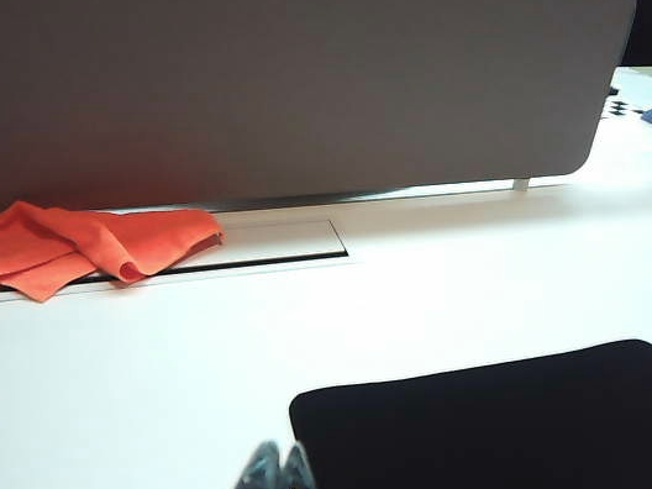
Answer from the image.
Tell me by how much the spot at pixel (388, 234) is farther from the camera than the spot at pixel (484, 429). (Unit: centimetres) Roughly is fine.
28
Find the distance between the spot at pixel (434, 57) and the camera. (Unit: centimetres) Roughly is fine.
70
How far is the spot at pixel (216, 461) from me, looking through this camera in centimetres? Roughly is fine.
42
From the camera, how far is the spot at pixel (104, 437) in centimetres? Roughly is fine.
43
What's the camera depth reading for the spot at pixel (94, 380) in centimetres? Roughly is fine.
48
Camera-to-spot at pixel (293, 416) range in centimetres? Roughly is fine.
45
